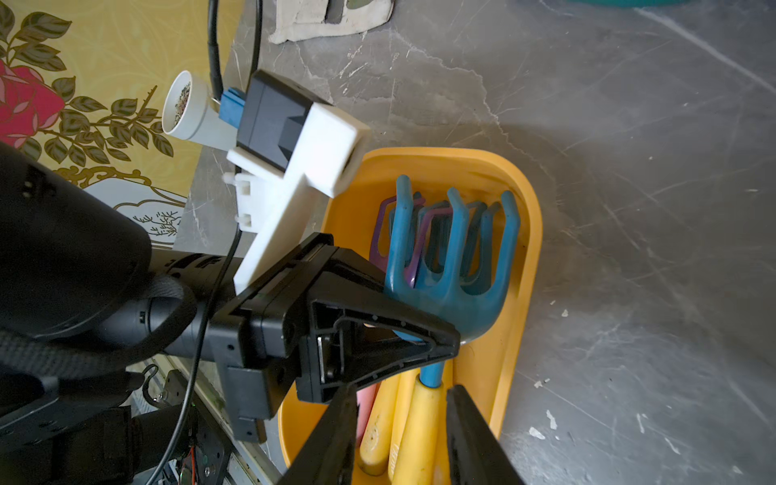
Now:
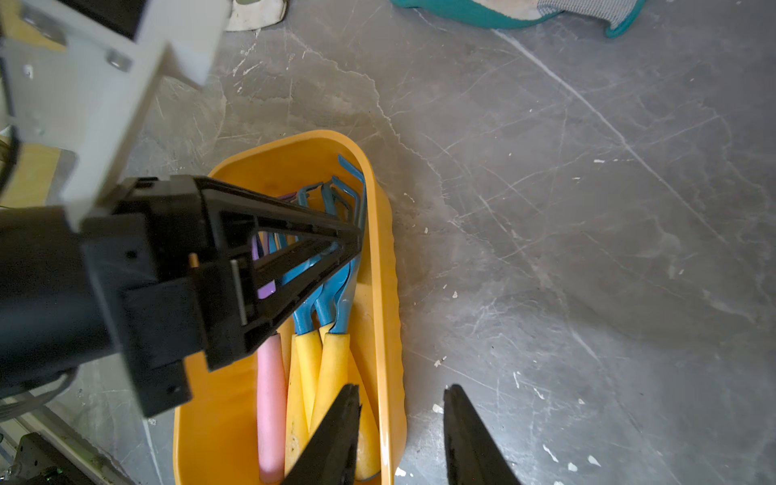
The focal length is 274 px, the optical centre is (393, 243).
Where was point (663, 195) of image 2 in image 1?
out of view
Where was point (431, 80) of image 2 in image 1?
[549, 73]
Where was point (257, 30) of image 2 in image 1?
[364, 33]
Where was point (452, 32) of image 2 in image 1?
[581, 16]
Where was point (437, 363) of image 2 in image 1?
[537, 384]
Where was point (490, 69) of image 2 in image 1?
[630, 56]
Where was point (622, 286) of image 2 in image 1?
out of view
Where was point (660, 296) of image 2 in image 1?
out of view
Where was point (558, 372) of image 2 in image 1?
[703, 427]
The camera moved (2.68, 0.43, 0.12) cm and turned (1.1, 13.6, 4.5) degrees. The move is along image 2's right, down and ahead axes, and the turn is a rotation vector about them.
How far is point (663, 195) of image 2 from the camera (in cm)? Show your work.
Match in image 1: out of view, so can't triangulate
Depth: about 17.4 cm
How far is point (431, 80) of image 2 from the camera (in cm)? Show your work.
Match in image 1: (549, 73)
Lens distortion: small, but non-square pixels can throw off triangulation
Depth: about 24.2 cm
